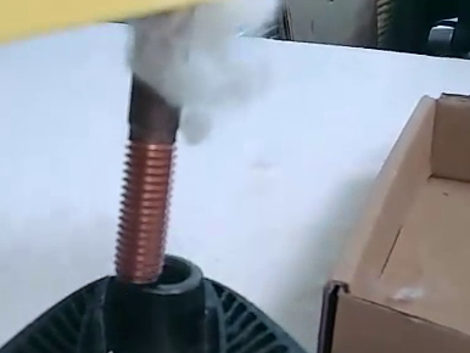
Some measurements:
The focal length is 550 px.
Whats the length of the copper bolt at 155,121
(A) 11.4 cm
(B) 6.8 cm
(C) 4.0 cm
(C)
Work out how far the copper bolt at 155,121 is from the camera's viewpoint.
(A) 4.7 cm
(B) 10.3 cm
(B)
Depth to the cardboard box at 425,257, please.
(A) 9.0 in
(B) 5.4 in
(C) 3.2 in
(A)
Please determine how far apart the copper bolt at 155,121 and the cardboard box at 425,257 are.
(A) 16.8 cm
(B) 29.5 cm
(A)
